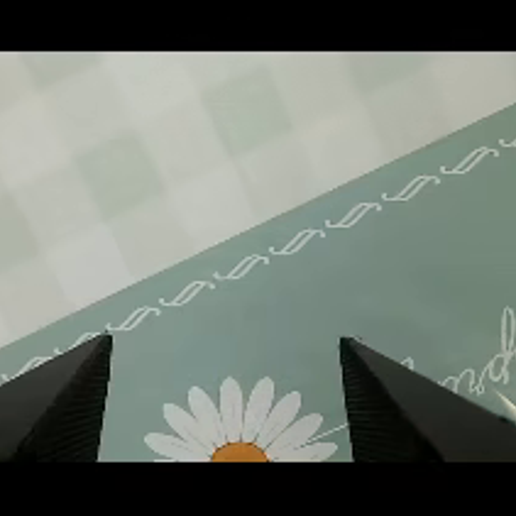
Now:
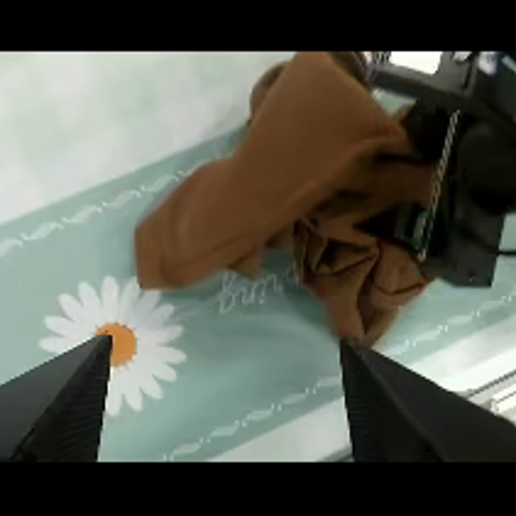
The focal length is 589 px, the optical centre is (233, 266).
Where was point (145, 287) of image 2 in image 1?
[281, 391]
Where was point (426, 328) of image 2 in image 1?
out of view
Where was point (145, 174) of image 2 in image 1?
[275, 231]
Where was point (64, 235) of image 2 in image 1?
[165, 324]
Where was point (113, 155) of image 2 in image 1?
[229, 205]
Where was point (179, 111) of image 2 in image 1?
[324, 132]
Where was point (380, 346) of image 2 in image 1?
out of view
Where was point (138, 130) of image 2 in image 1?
[263, 167]
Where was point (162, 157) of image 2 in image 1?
[300, 204]
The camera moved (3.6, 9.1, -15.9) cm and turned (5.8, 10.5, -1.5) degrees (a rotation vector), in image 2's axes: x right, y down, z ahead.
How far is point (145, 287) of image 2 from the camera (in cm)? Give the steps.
Same point in image 1: (281, 391)
Lens distortion: small
With the camera's turn undone = (281, 391) rotated by (-5.8, -10.5, 1.5) degrees = (168, 455)
Shift in y = 455 - 287 = 168 px
Pixels from centre = 455 - 266 = 189 px
Depth = (focal length · move down - pixels from centre · move ahead) / shift = (589 · 9.1 - 189 · (-15.9)) / 168 = (5359.9 - (-3005.1)) / 168 = 8365 / 168 = 49.8 cm
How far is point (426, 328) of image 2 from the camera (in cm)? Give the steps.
Same point in image 1: out of view, so can't triangulate
Depth ≈ 54.9 cm
